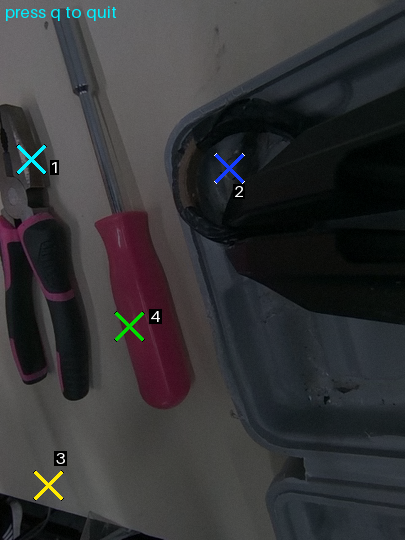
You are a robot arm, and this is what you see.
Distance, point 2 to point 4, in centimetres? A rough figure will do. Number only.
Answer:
8
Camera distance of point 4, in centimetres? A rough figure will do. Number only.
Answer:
15
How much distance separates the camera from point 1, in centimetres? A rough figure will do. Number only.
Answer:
17
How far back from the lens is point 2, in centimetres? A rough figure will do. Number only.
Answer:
10
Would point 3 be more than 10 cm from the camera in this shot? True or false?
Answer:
True
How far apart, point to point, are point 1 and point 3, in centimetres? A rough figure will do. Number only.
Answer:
25
